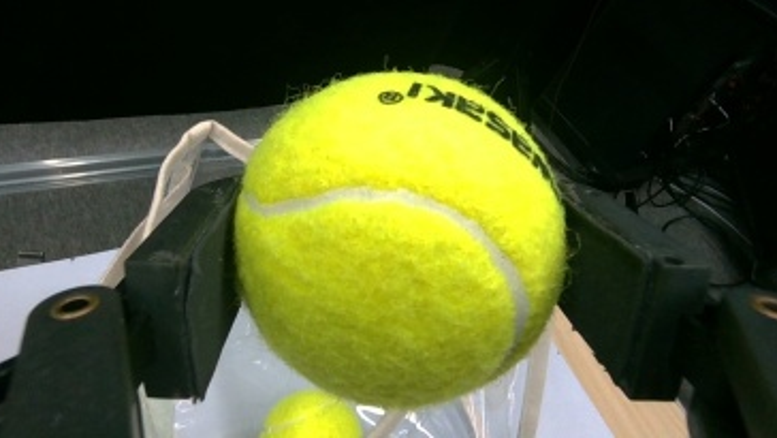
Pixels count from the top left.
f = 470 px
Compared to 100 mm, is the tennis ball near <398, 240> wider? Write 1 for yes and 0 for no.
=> 0
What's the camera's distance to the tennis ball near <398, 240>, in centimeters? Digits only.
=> 7.0
